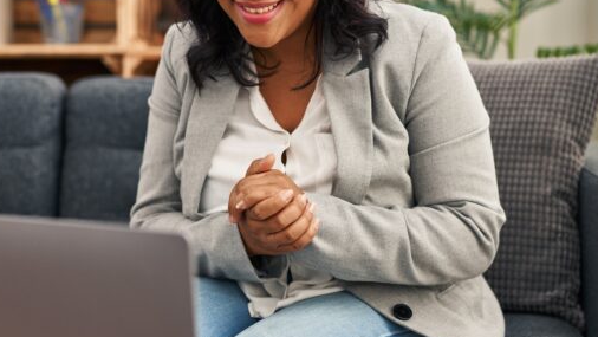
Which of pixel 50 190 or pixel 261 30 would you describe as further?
pixel 50 190

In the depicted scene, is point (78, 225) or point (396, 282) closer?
point (78, 225)

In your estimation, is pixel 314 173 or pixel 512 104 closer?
pixel 314 173

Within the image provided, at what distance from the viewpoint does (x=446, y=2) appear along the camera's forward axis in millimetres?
2688

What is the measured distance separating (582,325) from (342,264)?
20.9 inches

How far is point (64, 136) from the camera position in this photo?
1.99 m

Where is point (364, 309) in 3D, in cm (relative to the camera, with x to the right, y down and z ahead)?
(8, 18, 129)

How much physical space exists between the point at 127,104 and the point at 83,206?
210 mm

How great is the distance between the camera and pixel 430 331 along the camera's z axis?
1277mm

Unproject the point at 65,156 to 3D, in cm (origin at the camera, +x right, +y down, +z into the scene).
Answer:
(-45, -2, 197)

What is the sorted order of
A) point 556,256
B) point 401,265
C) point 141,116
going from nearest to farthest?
point 401,265 → point 556,256 → point 141,116

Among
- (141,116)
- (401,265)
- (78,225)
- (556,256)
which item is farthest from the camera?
(141,116)

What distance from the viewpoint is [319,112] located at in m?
1.38

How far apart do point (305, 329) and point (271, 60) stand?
40 cm

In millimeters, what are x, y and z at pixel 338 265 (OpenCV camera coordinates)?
(47, 117, 1237)

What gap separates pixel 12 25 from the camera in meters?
3.02

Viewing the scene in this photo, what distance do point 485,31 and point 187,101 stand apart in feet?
4.62

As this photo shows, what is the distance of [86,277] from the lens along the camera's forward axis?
673 millimetres

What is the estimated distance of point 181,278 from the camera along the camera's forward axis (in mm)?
646

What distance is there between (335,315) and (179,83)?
419 millimetres

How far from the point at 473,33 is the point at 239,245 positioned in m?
1.74

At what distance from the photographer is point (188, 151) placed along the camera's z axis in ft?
4.61

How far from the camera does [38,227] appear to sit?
0.68m
